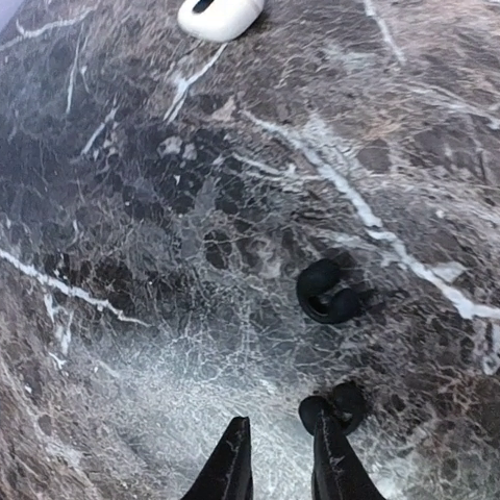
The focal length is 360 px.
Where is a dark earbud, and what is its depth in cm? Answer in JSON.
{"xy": [322, 276], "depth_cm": 13.7}
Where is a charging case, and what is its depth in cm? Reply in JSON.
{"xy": [220, 21], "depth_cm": 17.4}
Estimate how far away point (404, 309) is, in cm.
13.7
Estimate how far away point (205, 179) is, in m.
0.18
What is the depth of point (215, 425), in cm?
15.1
